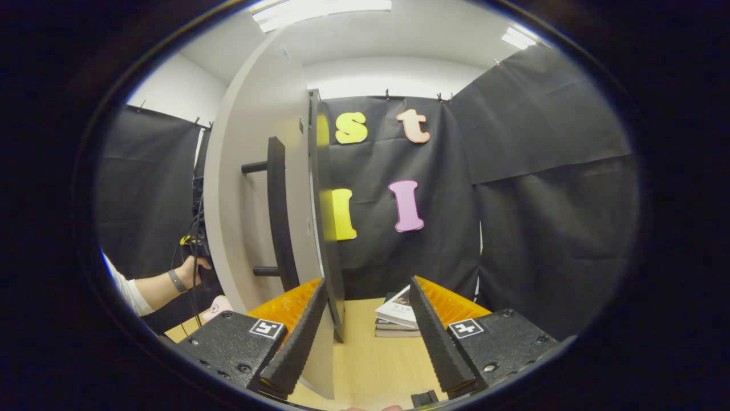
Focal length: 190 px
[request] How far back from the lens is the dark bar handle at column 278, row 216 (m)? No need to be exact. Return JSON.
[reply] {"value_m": 0.13}
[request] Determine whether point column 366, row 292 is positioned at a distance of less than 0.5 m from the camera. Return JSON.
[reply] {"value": false}
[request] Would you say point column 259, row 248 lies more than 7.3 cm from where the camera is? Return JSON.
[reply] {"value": true}
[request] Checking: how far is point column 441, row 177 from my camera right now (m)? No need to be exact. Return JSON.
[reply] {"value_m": 0.95}
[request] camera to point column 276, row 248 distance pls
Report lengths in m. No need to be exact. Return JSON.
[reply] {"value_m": 0.12}
